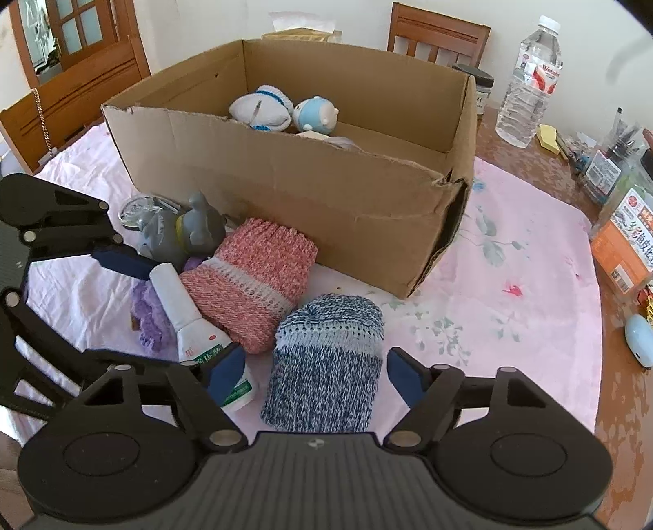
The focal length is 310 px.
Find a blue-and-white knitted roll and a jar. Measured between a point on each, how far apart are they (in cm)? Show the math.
Blue-and-white knitted roll: at (327, 359), depth ~ 14.2 cm
Jar: at (484, 80), depth ~ 33.1 cm
Offset across the image ~ 41.8 cm
Depth offset = 33.1 - 14.2 = 18.9 cm
Total distance = sqrt(offset across the image**2 + depth offset**2) = sqrt(41.8**2 + 18.9**2) = 45.9 cm
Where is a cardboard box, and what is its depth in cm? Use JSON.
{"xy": [382, 212], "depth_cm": 14.9}
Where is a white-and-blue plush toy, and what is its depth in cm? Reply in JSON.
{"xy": [316, 115], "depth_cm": 28.4}
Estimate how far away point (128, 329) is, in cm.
18.7
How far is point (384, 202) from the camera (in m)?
0.142
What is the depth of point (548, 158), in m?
0.348
